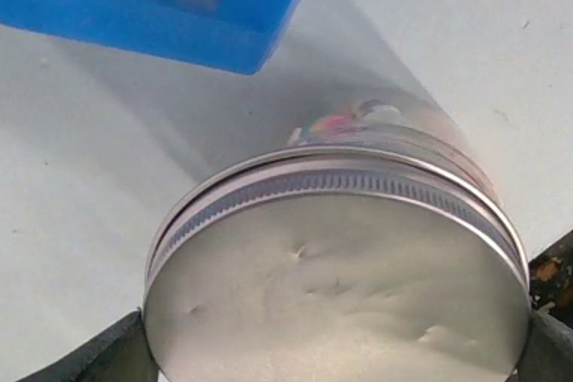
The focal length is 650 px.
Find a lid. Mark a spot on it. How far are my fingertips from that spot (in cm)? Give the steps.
Where the fingertips would meet: at (342, 322), depth: about 14.9 cm
Lid: at (337, 303), depth: about 12.8 cm
Forward = object depth - fingertip depth = 12.8 - 14.9 = -2.1 cm
Right of the fingertips: about -0.1 cm
Down from the fingertips: about -0.6 cm
Distance = sqrt(forward^2 + right^2 + down^2) = sqrt((-2.1)^2 + (-0.1)^2 + (-0.6)^2) = 2.2 cm
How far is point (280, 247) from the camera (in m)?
0.12
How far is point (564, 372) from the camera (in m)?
0.11
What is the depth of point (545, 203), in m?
0.23
